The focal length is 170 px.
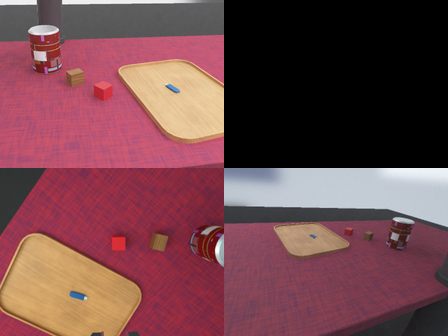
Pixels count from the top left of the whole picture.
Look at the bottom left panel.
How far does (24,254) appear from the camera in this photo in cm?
40.4

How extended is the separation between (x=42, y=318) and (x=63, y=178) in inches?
13.34

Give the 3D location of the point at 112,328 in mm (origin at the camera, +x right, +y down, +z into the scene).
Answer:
(1, 197, 446)

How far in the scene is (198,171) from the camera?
378 mm

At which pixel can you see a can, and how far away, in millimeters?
(213, 244), 310 millimeters

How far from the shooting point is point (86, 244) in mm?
405

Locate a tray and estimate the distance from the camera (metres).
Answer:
(51, 285), 0.421 metres

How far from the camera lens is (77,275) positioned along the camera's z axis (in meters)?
0.42

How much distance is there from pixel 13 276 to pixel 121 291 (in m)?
0.26

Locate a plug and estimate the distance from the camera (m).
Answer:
(78, 295), 0.421 m

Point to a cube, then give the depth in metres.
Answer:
(118,243), 0.377 metres

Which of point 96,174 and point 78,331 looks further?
point 78,331

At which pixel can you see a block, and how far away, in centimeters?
(158, 242), 37.5 centimeters

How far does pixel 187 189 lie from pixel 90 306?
356mm

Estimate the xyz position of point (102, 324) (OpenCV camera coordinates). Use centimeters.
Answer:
(-2.5, 18.7, 44.4)

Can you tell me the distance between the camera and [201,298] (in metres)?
0.44

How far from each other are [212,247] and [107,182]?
246 millimetres

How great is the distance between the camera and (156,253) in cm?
41.2

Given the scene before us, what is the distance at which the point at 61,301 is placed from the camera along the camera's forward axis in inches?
16.89

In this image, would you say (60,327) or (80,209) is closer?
(80,209)

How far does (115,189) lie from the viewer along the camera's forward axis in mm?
382
